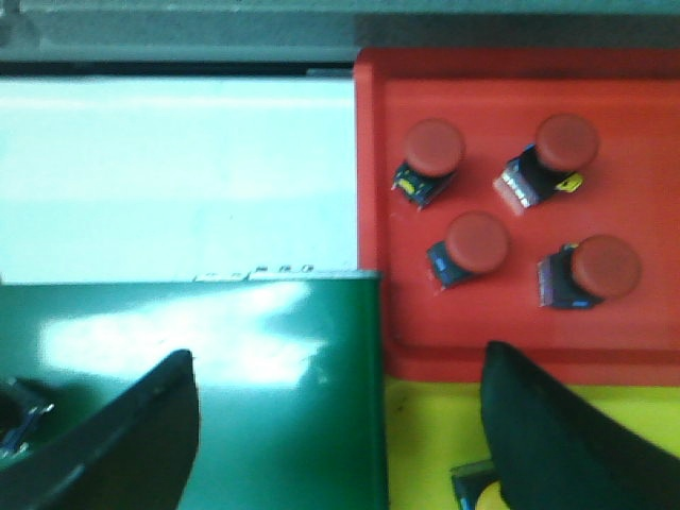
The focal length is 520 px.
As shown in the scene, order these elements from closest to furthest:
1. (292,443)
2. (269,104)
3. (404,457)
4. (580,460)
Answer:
(580,460) < (292,443) < (404,457) < (269,104)

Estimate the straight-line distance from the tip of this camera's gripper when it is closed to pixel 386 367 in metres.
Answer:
0.223

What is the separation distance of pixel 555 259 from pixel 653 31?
16.0 centimetres

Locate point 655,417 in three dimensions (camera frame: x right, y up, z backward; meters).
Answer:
(0.212, -0.116, -0.351)

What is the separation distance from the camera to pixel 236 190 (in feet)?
1.307

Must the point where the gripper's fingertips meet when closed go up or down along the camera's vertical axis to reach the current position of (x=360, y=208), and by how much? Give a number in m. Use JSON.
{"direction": "up", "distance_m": 0.055}

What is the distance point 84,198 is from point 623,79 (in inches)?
16.61

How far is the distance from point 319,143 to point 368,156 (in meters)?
0.054

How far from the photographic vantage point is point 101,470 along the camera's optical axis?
0.071 m

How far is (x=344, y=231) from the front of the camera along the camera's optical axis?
38.8cm

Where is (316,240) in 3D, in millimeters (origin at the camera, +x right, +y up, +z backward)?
(-15, 1, -387)

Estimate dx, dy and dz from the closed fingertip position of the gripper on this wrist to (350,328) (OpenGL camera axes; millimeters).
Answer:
(5, -18, -187)

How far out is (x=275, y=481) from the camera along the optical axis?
0.945ft

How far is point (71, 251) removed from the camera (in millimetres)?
389

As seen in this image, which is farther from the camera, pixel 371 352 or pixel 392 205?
pixel 392 205

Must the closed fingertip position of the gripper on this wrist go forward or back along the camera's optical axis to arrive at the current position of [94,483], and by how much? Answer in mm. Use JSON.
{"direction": "back", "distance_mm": 48}

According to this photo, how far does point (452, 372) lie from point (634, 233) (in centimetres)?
17.5

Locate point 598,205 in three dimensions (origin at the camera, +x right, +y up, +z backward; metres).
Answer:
(0.192, 0.027, -0.387)

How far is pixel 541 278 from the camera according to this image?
0.369 m

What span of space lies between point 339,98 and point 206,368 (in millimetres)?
231

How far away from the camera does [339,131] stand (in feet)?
1.339

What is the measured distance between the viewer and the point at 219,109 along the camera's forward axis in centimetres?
41.4

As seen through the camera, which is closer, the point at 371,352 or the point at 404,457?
the point at 371,352

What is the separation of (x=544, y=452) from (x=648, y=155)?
1.253 ft

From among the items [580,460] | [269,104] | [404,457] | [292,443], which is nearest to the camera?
[580,460]

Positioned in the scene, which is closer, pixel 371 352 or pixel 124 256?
pixel 371 352

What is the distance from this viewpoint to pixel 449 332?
1.201 ft
